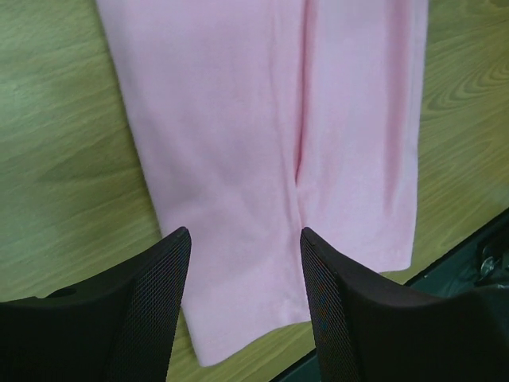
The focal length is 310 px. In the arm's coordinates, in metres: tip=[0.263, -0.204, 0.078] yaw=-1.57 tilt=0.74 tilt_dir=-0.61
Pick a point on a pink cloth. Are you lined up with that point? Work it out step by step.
Pink cloth: pixel (274, 109)
Going straight down, the gripper lands at: (203, 200)
Offset right in the picture ≈ 0.051 m
Offset up in the picture ≈ 0.055 m
Picture right, in the arm's axes = (cos(yaw), sin(yaw)) = (cos(-1.57), sin(-1.57)) = (0.001, -1.000)
Picture up, in the arm's axes = (-sin(yaw), cos(yaw)) = (1.000, 0.001)
Move = offset right · picture right + offset up · picture up = 0.051 · (0.001, -1.000) + 0.055 · (1.000, 0.001) = (0.055, -0.051) m
Target = tip + move = (0.263, -0.204) + (0.055, -0.051) = (0.318, -0.255) m
Distance to move = √(0.055² + (-0.051)²) = 0.075 m
Lined up (within 0.02 m)? 0.075 ≥ 0.02, so no
